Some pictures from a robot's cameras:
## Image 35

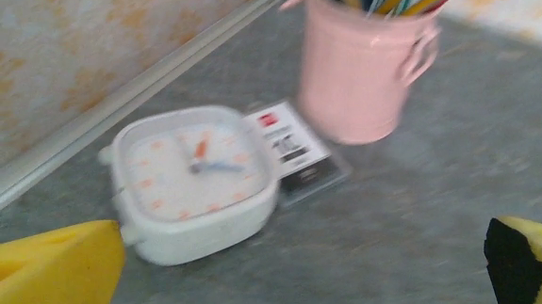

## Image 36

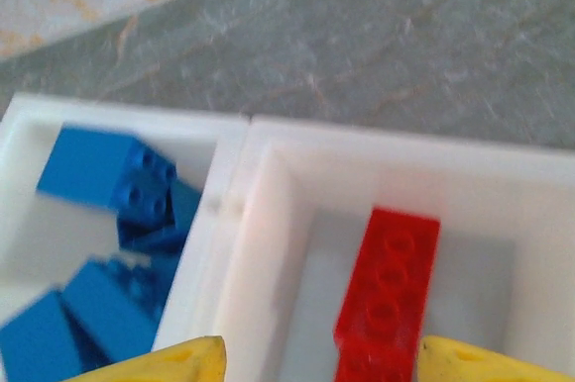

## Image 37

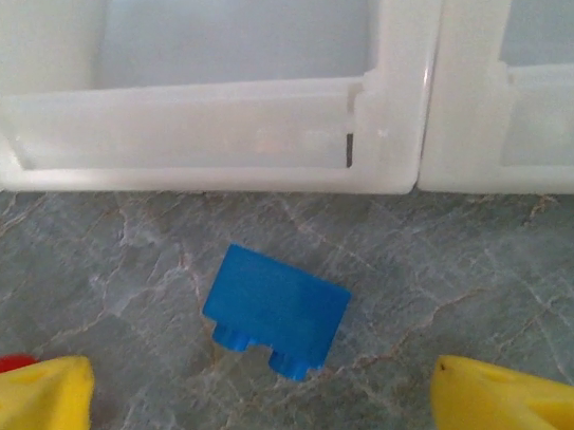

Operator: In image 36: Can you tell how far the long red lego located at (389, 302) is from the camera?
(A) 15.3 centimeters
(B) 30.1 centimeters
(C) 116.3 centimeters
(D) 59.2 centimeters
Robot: A
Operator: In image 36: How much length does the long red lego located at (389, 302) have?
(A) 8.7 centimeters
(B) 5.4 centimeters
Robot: B
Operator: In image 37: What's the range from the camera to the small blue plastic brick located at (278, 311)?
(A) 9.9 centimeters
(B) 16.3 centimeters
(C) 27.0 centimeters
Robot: A
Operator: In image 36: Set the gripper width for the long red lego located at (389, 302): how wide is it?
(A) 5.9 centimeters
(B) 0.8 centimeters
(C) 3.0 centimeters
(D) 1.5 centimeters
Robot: C
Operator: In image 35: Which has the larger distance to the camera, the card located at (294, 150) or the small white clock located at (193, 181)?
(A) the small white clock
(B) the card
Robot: B
